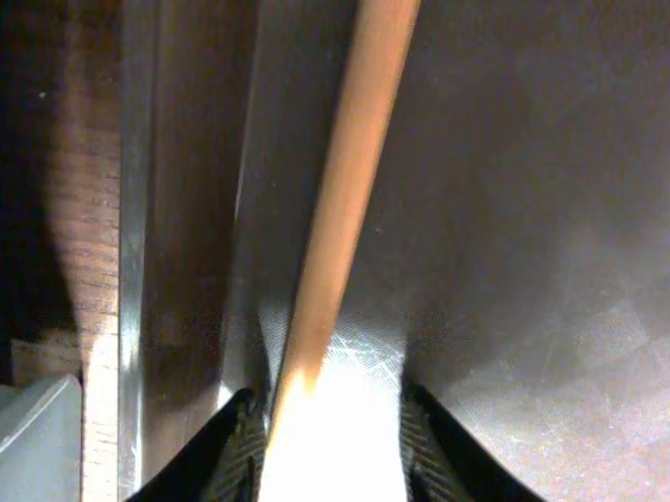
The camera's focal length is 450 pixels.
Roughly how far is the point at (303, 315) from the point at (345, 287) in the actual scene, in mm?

I'd say 9 mm.

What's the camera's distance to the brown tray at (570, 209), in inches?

It's 3.0 in away.

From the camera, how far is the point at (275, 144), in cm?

The point at (275, 144) sits about 7.1 cm away.

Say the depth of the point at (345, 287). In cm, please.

About 8.1 cm.

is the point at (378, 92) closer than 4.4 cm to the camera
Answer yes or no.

no

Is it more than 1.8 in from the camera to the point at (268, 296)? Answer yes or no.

yes

